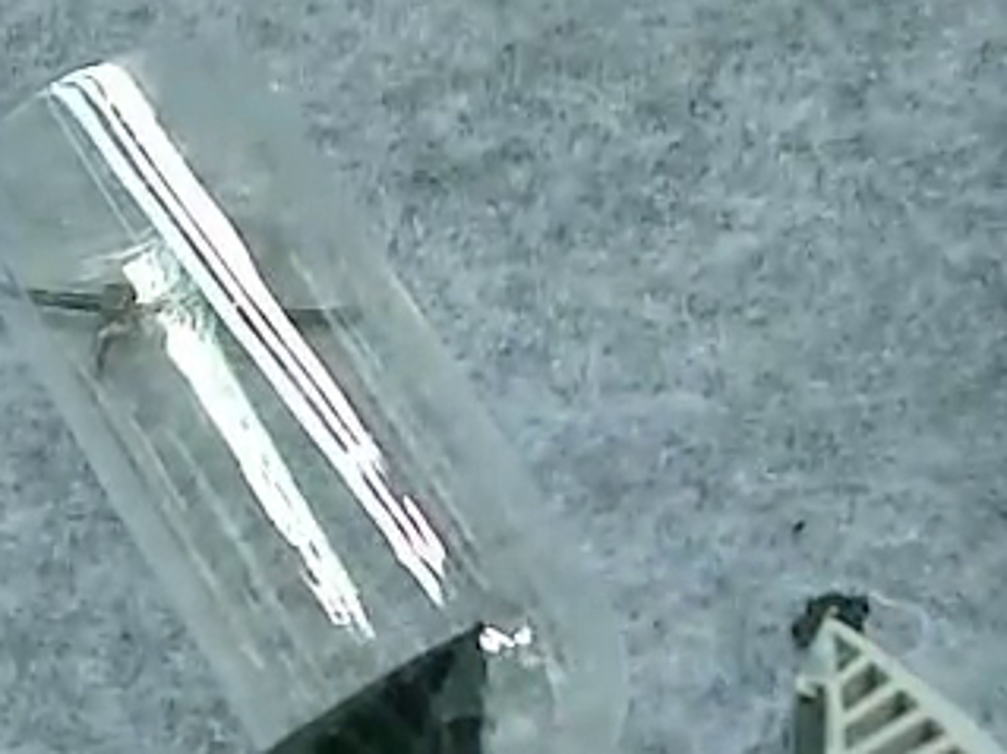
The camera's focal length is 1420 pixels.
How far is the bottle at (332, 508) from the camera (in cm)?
18.7
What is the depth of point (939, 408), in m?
0.17
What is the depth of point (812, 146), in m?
0.18
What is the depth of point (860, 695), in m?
0.12
